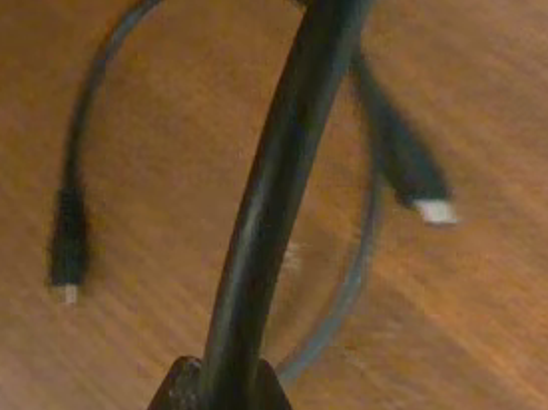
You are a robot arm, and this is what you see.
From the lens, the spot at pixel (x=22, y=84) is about 28 centimeters away.
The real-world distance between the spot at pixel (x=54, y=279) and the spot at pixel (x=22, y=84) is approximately 9 centimeters.
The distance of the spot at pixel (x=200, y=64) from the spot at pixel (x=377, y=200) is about 10 centimeters.
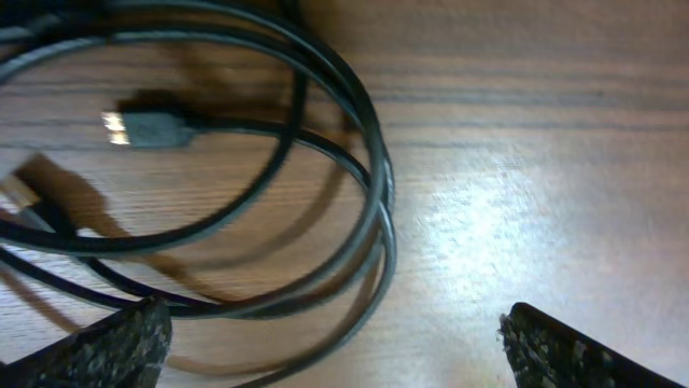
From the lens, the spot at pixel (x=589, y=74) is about 14 centimeters away.
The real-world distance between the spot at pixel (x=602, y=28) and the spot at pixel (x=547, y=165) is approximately 6 centimeters.
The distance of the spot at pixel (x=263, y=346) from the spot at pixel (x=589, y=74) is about 20 centimeters.
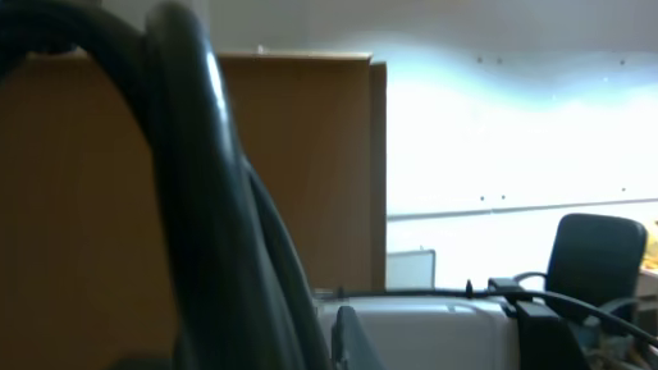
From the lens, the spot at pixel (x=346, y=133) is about 80 centimeters away.
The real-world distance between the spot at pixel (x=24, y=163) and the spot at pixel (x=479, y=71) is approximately 246 centimeters.
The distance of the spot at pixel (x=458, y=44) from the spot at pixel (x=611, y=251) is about 144 centimeters.
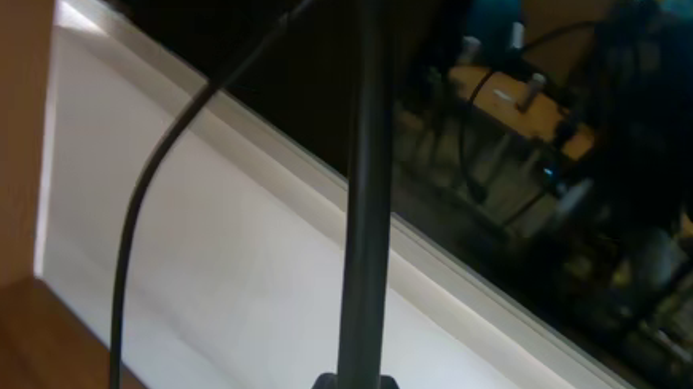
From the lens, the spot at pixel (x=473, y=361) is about 41 centimeters away.
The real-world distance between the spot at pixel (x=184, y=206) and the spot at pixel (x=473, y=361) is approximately 32 centimeters.
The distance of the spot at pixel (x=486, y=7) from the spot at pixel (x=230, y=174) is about 134 centimeters.
